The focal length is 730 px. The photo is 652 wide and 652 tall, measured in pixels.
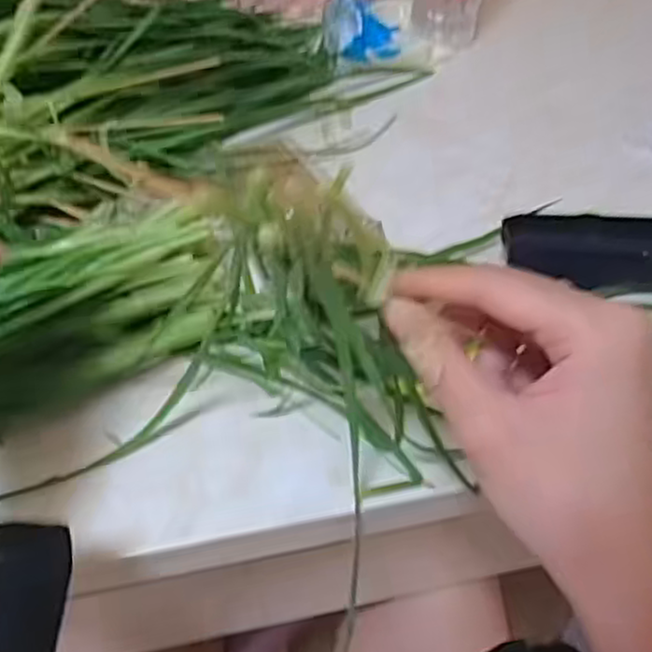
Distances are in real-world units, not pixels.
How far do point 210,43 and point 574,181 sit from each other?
0.331 metres

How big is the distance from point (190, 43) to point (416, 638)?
503 mm

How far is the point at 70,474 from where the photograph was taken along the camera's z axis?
0.369 m

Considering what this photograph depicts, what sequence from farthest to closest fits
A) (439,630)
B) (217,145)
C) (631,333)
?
(217,145), (439,630), (631,333)

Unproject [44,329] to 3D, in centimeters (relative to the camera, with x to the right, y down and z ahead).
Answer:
(-15.2, 0.2, 38.7)

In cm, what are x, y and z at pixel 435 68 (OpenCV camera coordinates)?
(10.6, -25.0, 70.9)

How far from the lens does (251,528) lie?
350mm

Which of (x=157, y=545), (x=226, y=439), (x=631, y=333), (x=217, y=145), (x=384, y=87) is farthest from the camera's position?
(x=384, y=87)

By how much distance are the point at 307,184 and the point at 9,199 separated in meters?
0.214

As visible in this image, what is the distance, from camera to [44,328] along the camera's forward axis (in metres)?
0.388

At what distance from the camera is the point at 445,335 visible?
0.251 metres

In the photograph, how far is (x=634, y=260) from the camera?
0.466m

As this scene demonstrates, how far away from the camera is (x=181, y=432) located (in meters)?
0.384

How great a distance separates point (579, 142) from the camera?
0.600 m

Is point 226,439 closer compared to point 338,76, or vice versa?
point 226,439

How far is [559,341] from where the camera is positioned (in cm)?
23.2

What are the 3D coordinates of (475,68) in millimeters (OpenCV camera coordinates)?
(143, -246, 701)

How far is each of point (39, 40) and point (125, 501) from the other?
314mm

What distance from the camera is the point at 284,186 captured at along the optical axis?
555mm

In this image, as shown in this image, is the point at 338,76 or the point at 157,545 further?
the point at 338,76

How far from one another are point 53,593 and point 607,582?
0.192m

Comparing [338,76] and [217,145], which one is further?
[338,76]

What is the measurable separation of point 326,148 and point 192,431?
0.971ft
